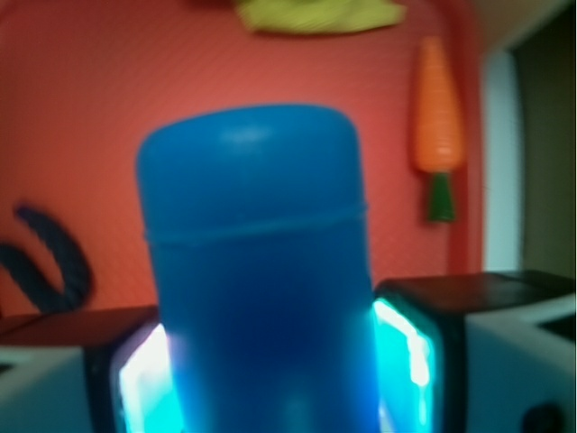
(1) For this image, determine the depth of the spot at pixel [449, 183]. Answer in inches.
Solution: about 6.8 inches
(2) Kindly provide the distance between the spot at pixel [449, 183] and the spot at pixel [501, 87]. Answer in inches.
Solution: about 3.3 inches
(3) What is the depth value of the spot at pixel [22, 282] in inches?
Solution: about 7.2 inches
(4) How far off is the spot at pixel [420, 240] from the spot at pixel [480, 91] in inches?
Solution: about 3.8 inches
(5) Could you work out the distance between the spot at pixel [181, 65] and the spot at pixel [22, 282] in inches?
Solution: about 6.9 inches
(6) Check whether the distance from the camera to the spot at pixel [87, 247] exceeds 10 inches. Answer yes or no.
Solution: no
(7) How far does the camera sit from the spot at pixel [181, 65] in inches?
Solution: about 7.3 inches
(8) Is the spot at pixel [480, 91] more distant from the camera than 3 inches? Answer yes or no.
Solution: yes
